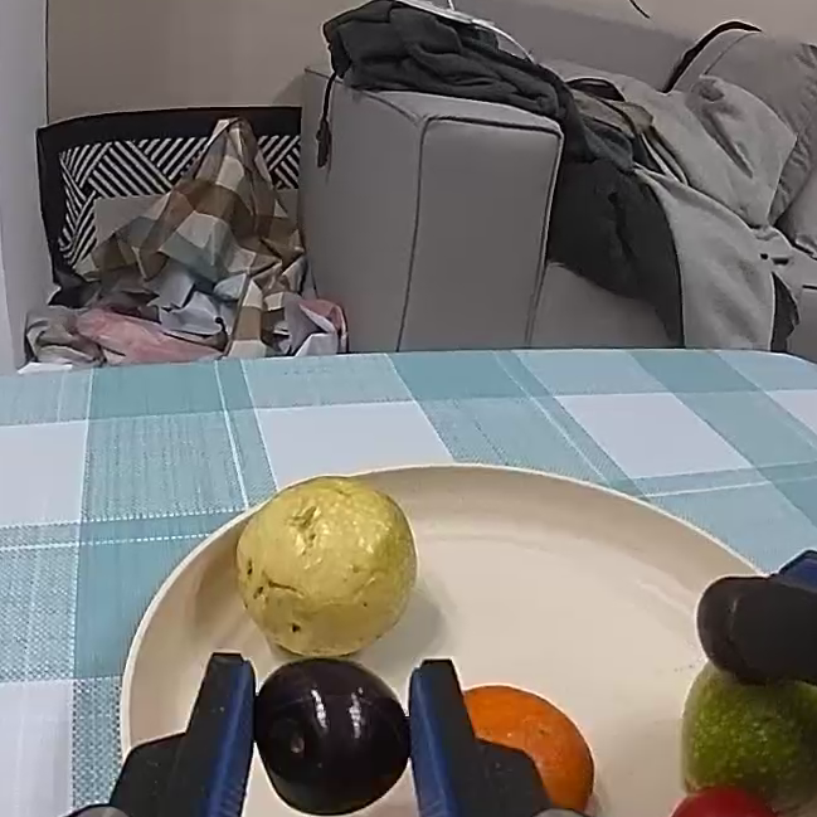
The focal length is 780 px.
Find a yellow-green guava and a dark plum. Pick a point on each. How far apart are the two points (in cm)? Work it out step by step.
Yellow-green guava: at (327, 563), depth ≈ 19.6 cm
Dark plum: at (330, 737), depth ≈ 11.4 cm
Difference in the image plane ≈ 1.8 cm
Depth difference = 19.6 - 11.4 = 8.2 cm
Straight-line distance = √(difference in the image plane² + depth difference²) = √(1.8² + 8.2²) = 8.4 cm
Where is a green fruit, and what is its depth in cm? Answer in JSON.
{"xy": [774, 739], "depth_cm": 15.4}
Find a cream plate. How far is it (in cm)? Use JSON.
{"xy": [554, 573], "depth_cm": 25.4}
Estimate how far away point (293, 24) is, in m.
1.306
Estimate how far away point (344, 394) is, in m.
0.372
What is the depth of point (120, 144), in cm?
128.8
